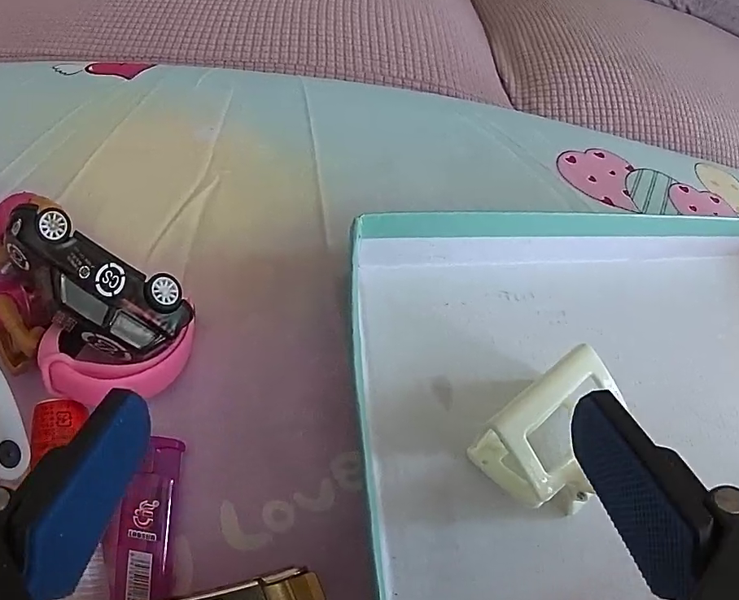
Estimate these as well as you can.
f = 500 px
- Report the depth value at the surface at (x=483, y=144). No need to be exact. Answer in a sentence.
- The photo places the surface at (x=483, y=144) at a depth of 28 cm.
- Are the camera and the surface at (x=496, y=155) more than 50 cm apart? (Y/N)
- N.
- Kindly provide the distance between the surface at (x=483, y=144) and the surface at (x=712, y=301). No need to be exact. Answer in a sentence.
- Measured in 3D, the distance from the surface at (x=483, y=144) to the surface at (x=712, y=301) is 16 cm.
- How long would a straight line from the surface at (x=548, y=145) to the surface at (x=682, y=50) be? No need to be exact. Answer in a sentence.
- The distance from the surface at (x=548, y=145) to the surface at (x=682, y=50) is 36 cm.
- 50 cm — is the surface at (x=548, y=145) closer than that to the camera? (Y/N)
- Y.
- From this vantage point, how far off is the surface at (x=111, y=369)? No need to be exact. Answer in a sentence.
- The distance from the camera to the surface at (x=111, y=369) is 15 cm.
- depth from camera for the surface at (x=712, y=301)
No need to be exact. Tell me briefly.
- The depth at the surface at (x=712, y=301) is 23 cm.
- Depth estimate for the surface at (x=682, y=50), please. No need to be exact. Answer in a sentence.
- The estimated depth of the surface at (x=682, y=50) from the camera is 45 cm.
